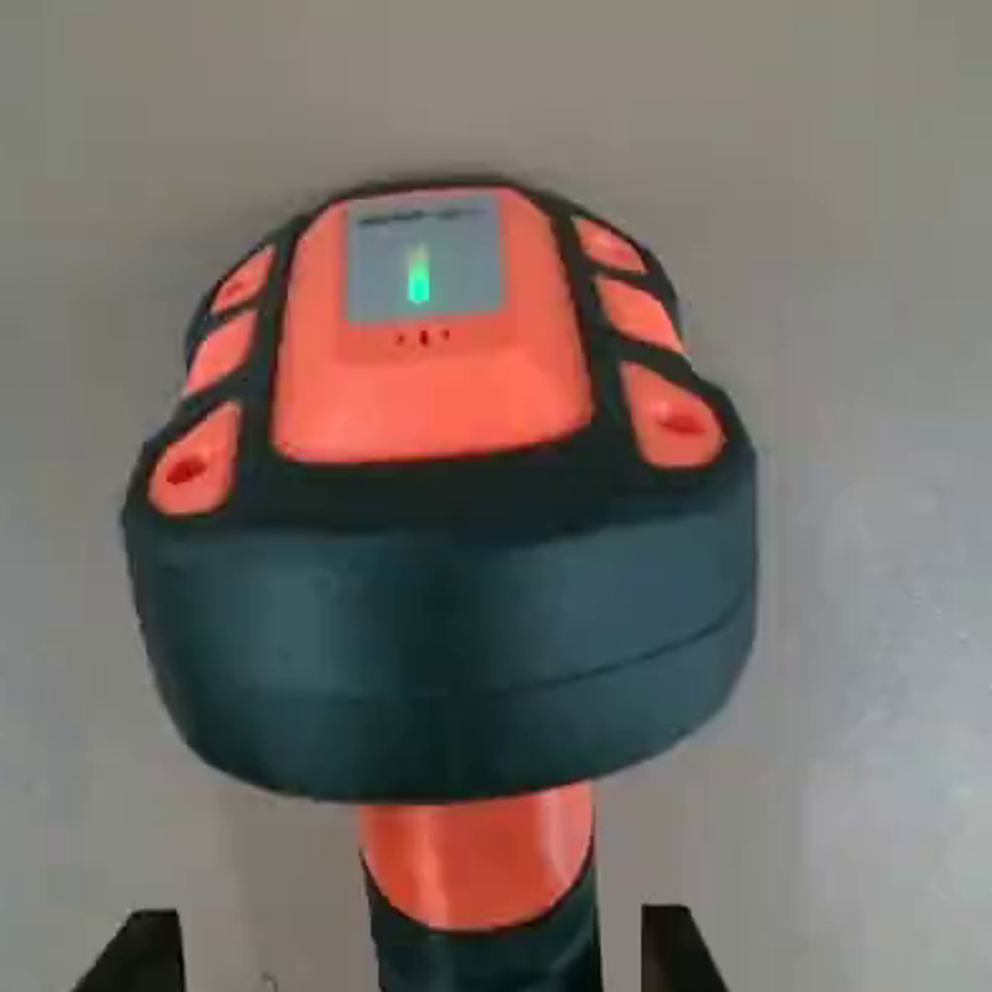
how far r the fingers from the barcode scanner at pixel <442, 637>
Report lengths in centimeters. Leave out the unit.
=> 8.1
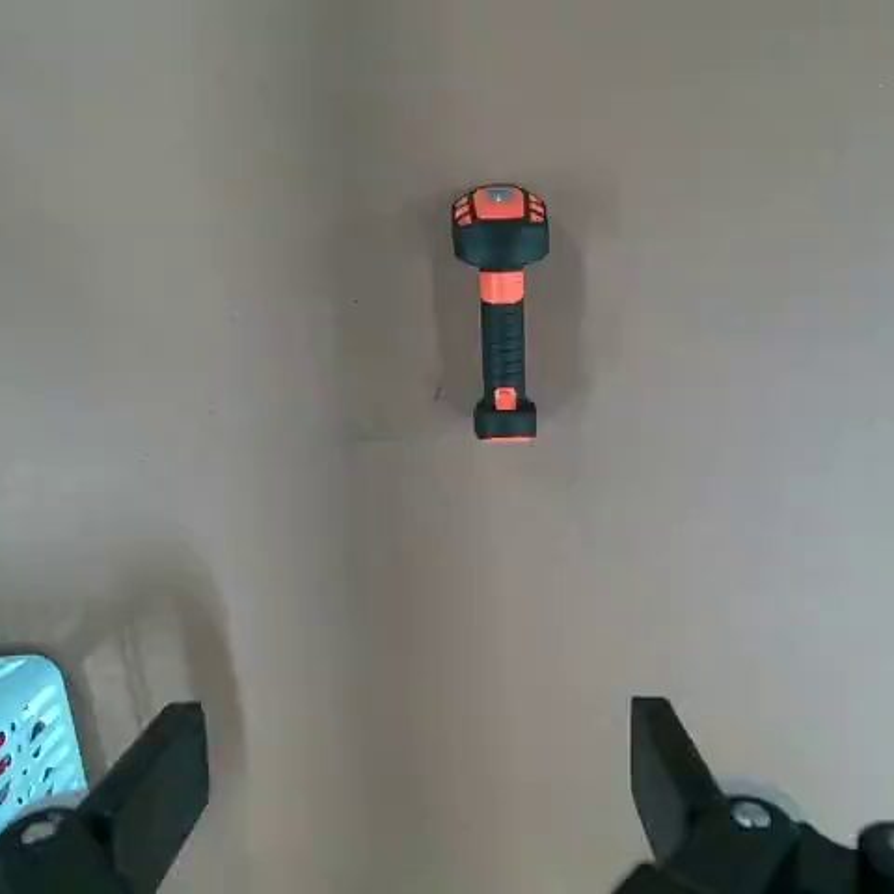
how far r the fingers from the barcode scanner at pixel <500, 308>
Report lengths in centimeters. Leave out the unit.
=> 40.1
